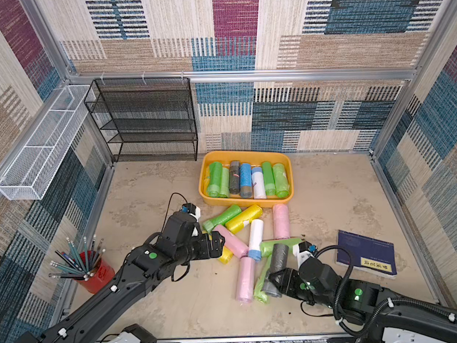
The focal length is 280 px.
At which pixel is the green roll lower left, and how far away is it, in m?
(225, 179), 1.087 m
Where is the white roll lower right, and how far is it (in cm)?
(257, 178), 109.1 cm
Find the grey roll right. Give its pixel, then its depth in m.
(279, 259), 0.813 m
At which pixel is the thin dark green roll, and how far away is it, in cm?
(268, 171), 113.1 cm
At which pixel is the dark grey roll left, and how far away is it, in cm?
(235, 167), 113.1 cm
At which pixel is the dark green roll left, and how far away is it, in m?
(215, 172), 1.075 m
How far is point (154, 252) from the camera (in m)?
0.58
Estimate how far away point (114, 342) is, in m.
0.60
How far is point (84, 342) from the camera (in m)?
0.43
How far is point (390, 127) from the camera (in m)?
1.14
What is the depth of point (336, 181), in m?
1.14
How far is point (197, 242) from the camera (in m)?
0.71
